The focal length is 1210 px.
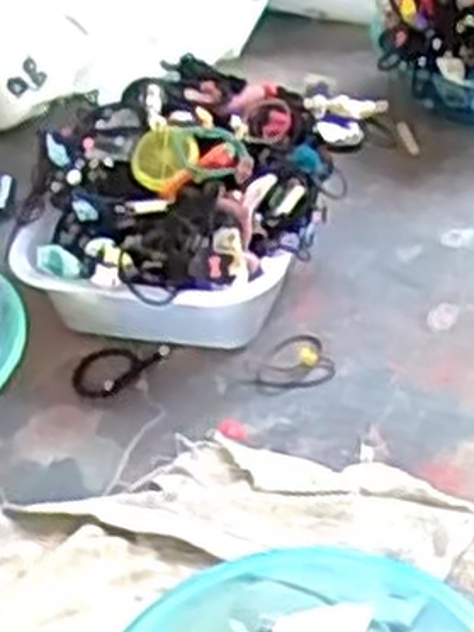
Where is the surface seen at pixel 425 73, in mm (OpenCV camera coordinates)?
(174, -222, 1117)

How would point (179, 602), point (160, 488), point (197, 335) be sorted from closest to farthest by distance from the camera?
1. point (179, 602)
2. point (160, 488)
3. point (197, 335)

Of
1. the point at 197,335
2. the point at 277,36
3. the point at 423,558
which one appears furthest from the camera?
the point at 277,36

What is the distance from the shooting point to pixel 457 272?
994 mm

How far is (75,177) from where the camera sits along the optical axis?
3.097 feet

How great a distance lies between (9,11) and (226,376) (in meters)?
0.515

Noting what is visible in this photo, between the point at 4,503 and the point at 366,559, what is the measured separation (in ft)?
0.900

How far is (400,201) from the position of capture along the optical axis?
1.085 metres

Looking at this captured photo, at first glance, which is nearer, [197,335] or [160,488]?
[160,488]

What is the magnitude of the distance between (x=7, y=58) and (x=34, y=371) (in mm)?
413

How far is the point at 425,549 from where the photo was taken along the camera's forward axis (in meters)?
0.757

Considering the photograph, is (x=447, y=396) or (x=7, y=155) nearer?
(x=447, y=396)

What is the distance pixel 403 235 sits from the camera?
1036 mm

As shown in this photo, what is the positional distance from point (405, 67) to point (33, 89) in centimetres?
37.2

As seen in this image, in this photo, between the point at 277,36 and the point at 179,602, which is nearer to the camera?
the point at 179,602

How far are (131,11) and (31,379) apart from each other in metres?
0.459

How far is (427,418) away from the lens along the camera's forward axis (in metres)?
0.861

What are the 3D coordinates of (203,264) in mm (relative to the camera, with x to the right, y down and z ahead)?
(-24, -37, 895)

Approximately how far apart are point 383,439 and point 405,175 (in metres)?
0.363

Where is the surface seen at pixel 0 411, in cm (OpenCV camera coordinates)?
(-17.5, 7.2, 92.0)

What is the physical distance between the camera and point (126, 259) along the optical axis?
0.905 m

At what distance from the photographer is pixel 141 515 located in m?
0.808

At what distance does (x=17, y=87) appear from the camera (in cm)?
123.8
